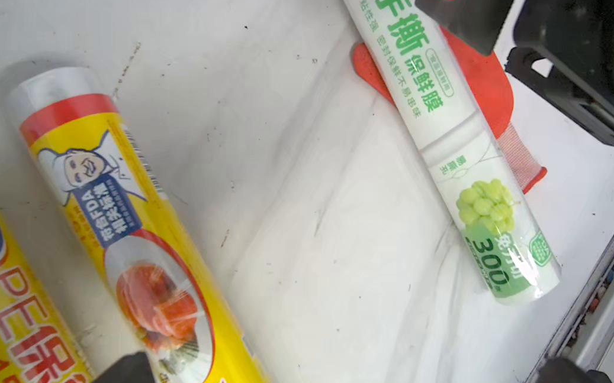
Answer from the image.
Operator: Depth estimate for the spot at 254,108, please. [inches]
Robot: Estimated at 10.0 inches.
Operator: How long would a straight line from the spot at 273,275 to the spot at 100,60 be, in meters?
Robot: My estimate is 0.149 meters.
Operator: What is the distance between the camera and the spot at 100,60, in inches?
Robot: Estimated at 9.0 inches.
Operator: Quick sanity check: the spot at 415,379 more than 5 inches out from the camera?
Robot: yes
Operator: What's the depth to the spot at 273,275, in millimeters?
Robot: Estimated at 242 millimeters.
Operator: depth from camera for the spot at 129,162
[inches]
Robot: Around 7.6 inches.
